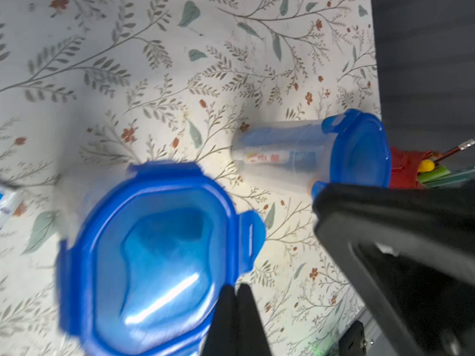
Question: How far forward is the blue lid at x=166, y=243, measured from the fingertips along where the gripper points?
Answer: 3.3 cm.

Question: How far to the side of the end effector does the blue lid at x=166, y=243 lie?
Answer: Left: 2.9 cm.

